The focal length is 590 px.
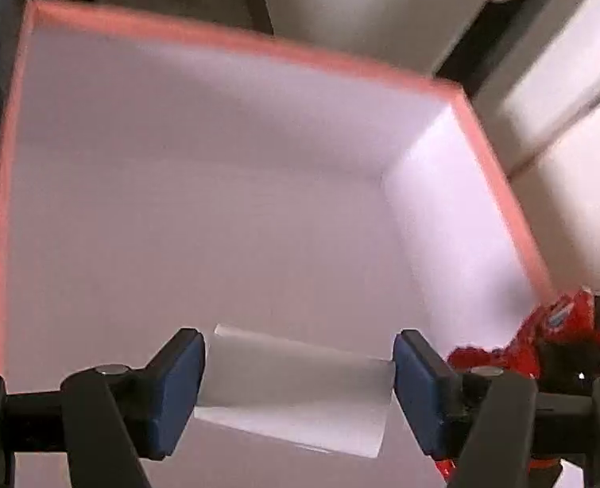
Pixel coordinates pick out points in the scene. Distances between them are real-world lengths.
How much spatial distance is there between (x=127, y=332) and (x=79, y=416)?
0.257 m

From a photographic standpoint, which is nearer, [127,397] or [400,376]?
[127,397]

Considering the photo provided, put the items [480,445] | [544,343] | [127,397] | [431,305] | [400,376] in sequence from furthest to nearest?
[431,305], [544,343], [400,376], [127,397], [480,445]

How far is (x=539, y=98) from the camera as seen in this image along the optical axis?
476 millimetres

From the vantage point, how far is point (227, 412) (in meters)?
0.140

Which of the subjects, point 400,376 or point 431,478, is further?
point 431,478

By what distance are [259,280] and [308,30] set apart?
67.8 centimetres

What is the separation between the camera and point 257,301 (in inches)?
15.10

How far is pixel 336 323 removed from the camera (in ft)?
1.326

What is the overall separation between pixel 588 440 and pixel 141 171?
34.8 centimetres

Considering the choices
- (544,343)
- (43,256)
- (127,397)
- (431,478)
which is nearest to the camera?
(127,397)

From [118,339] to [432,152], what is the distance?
260 millimetres

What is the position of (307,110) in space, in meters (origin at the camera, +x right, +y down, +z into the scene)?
(0.005, -0.089, 0.388)

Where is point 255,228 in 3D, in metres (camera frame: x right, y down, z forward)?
(-0.031, -0.011, 0.411)

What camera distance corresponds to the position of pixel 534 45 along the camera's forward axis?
47.8 centimetres

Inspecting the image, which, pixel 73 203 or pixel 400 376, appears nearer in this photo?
pixel 400 376

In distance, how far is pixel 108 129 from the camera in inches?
14.19

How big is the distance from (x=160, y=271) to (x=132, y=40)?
0.142 meters

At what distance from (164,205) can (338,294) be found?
136 millimetres

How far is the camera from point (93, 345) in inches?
12.46

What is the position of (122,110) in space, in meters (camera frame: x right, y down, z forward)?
(-0.111, -0.083, 0.350)

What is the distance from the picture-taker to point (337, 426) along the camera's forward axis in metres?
0.141

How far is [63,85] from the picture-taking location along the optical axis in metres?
0.316
